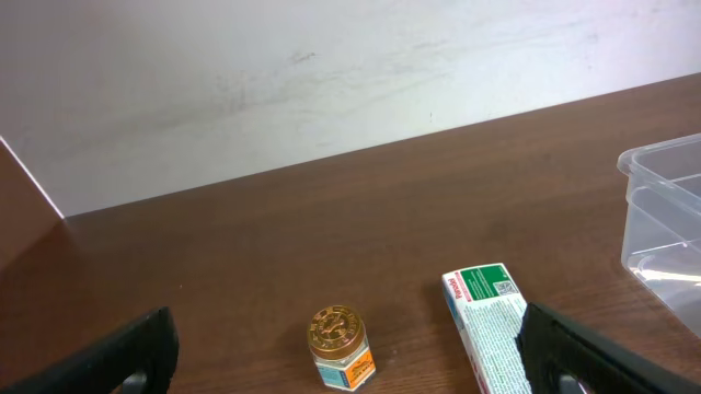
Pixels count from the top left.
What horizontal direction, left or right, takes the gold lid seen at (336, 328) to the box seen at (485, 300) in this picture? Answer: right
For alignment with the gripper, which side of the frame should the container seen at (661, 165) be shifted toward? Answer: left
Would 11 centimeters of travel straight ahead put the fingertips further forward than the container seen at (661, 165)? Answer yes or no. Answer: No
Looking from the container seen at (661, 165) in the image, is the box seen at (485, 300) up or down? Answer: down
